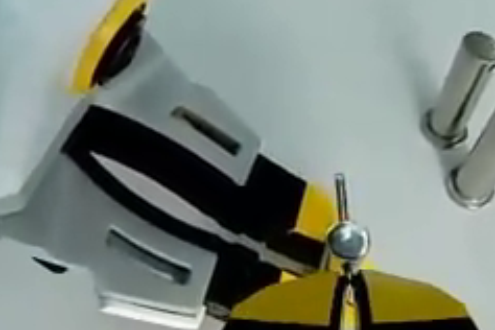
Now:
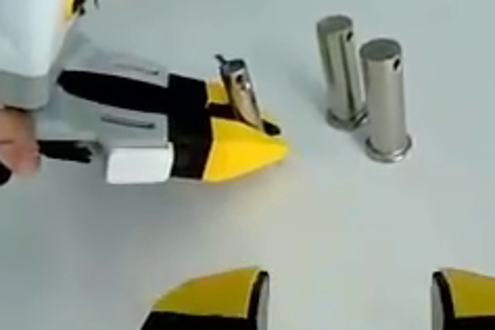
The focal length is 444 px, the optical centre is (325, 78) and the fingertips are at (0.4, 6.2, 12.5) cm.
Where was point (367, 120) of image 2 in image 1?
[462, 151]
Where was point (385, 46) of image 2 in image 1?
out of view
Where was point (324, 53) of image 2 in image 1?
[458, 65]
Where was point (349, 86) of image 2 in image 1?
[463, 108]
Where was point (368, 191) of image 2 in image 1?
[438, 225]
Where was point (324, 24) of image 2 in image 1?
[474, 40]
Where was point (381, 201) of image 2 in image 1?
[439, 245]
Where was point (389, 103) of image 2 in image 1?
out of view
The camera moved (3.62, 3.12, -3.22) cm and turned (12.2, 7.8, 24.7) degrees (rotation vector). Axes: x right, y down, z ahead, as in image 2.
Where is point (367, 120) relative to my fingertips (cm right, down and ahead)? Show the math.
Match in image 1: (462, 151)
Lens distortion: small
Without the rotation = (462, 151) rotated by (-12.2, -7.8, -24.7) degrees = (442, 192)
Disparity in x = 442 - 367 = 75 px
Pixels from centre = 442 - 325 = 117 px
Depth = (focal length × move right - pixels from centre × move ahead) / disparity = (444 × 3.62 - 117 × (-3.22)) / 75 = (1607.28 - (-376.74)) / 75 = 1984.02 / 75 = 26.5 cm
Right of the camera = (x - centre x) × depth / focal length = (367 - 325) × 26.5 / 444 = 2.5 cm
Down from the camera = (y - centre y) × depth / focal length = (120 - 78) × 26.5 / 444 = 2.5 cm
From the fingertips = (right, down, depth) - fingertips = (2.5, 2.5, 26.5) - (0.4, 6.2, 12.5) = (2.1, -3.7, 14.0) cm
Between the fingers? no
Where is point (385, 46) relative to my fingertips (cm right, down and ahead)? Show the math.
Match in image 1: out of view, so can't triangulate
Depth ≈ 20.4 cm
Right of the camera = (x - centre x) × depth / focal length = (385 - 325) × 20.4 / 444 = 2.8 cm
Down from the camera = (y - centre y) × depth / focal length = (46 - 78) × 20.4 / 444 = -1.5 cm
From the fingertips = (right, down, depth) - fingertips = (2.8, -1.5, 20.4) - (0.4, 6.2, 12.5) = (2.4, -7.7, 7.9) cm
Between the fingers? no
